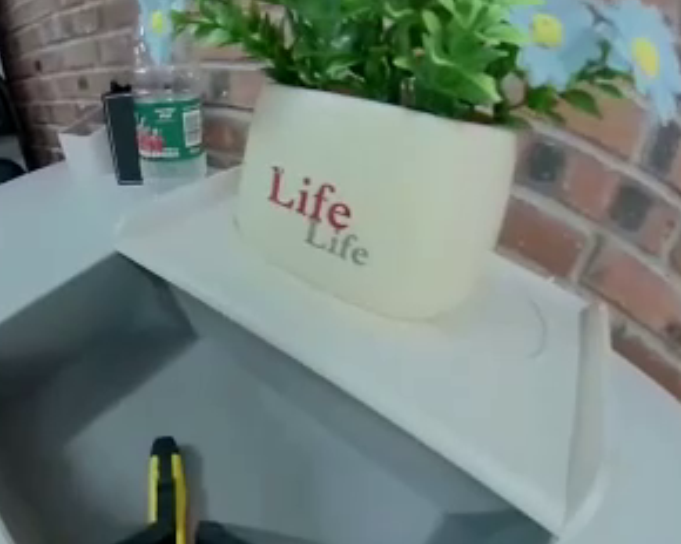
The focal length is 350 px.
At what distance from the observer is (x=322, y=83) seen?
13.5cm

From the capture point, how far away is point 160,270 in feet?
0.525

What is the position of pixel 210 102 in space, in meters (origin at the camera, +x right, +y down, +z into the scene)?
(-0.158, -0.238, 0.456)

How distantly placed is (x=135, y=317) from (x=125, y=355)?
0.025 meters

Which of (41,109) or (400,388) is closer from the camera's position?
(400,388)

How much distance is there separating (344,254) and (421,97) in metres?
0.062

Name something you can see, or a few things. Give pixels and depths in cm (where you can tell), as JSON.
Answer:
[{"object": "open grey box", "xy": [55, 376], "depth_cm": 14.9}, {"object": "cream flower pot", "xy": [379, 207], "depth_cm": 13.7}, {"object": "yellow utility knife", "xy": [170, 484], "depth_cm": 12.0}, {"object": "white tray", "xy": [545, 362]}, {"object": "water bottle", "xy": [170, 125]}]

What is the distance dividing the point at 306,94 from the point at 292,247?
0.061 meters

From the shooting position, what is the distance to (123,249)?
168 mm

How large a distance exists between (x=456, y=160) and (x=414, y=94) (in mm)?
25

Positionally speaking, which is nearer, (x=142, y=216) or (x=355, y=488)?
(x=355, y=488)

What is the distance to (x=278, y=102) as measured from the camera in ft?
0.467

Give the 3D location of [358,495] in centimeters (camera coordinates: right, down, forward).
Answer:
(1.5, 10.1, 15.0)

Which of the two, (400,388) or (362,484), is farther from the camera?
(362,484)

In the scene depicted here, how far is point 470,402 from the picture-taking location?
132 mm

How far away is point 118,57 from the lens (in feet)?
1.579

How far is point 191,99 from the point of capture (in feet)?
0.969

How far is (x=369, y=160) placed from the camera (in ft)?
0.433
